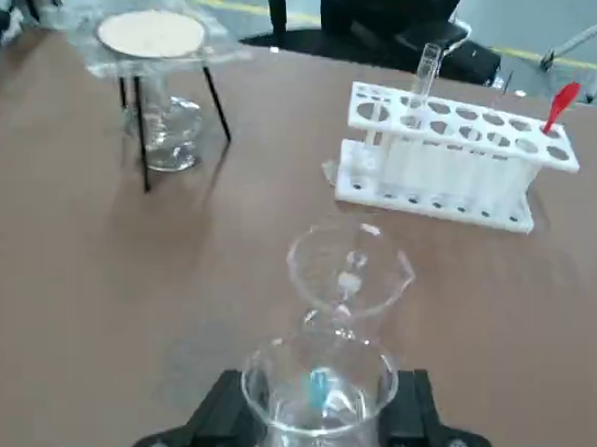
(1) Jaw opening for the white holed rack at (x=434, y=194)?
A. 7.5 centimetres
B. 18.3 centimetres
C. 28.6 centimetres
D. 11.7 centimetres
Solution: D
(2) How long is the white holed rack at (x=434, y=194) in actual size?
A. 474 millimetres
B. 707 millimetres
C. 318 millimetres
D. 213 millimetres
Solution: D
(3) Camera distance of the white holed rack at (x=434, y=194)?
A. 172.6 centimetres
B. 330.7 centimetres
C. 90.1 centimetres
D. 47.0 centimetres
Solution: D
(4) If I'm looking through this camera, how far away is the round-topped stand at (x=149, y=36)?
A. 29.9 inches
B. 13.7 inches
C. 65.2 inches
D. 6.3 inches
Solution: B
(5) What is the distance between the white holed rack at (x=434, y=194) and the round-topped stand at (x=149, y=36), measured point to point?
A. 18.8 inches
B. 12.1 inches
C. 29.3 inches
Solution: B
